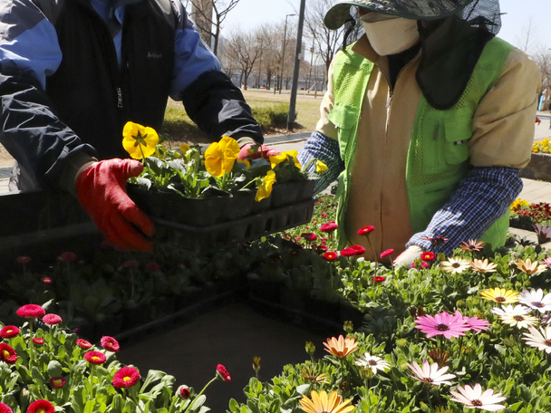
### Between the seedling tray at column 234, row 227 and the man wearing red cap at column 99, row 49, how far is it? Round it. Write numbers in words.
seventy centimetres

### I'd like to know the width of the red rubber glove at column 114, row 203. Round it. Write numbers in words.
fourteen centimetres

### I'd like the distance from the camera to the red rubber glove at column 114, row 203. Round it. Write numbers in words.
one hundred sixty-six centimetres

